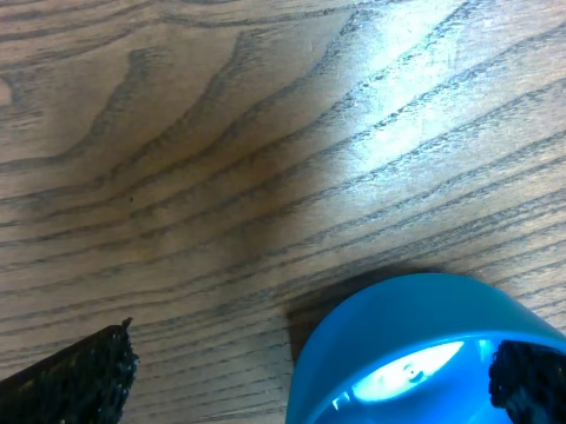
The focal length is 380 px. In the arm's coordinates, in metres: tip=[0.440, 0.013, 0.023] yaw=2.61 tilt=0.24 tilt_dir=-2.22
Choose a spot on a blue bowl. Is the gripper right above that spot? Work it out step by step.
Blue bowl: pixel (449, 319)
Spot straight below the gripper: (316, 318)
Offset right in the image ~ 0.029 m
Offset up in the image ~ 0.012 m
Image right, in the arm's axes = (cos(yaw), sin(yaw)) = (cos(2.61), sin(2.61)) = (-0.862, 0.507)
Image up, in the arm's axes = (-sin(yaw), cos(yaw)) = (-0.507, -0.862)
Move = offset right * image right + offset up * image up = 0.029 * (-0.862, 0.507) + 0.012 * (-0.507, -0.862) = (-0.031, 0.004) m
Target = tip + move = (0.440, 0.013) + (-0.031, 0.004) = (0.409, 0.017) m
Distance to move = sqrt((-0.031)**2 + 0.004**2) = 0.031 m
Lined up (within 0.02 m)? 0.031 >= 0.02, so no
